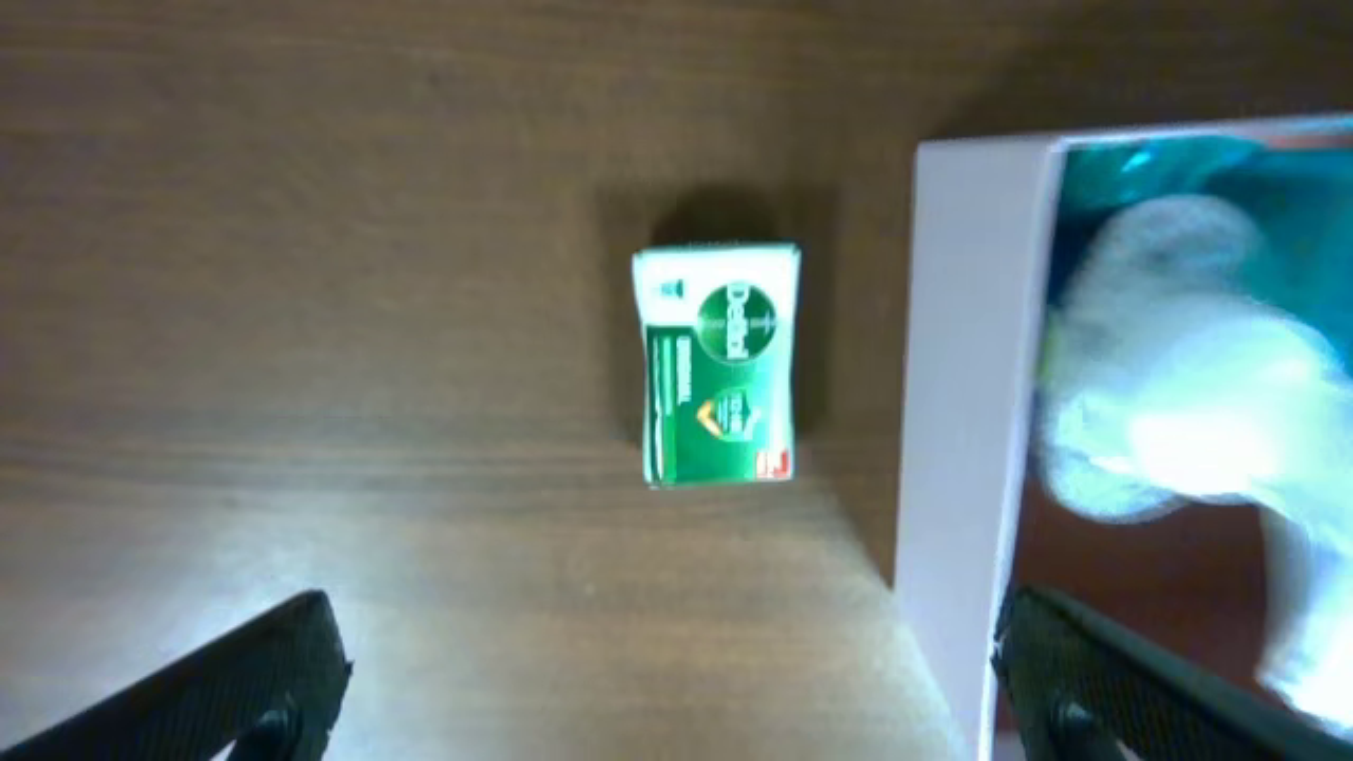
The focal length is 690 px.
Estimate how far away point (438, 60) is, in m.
0.234
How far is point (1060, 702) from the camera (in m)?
0.082
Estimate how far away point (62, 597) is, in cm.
30.4
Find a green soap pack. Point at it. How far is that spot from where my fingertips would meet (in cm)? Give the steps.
Where the fingertips would meet: at (672, 625), depth ~ 9.5 cm
Green soap pack: at (715, 292), depth ~ 23.1 cm
Ahead = object depth - fingertip depth = 23.1 - 9.5 = 13.6 cm
Right of the fingertips ~ 1.3 cm
Down from the fingertips ~ -6.4 cm
Distance = sqrt(ahead**2 + right**2 + down**2) = sqrt(13.6**2 + 1.3**2 + (-6.4)**2) = 15.1 cm
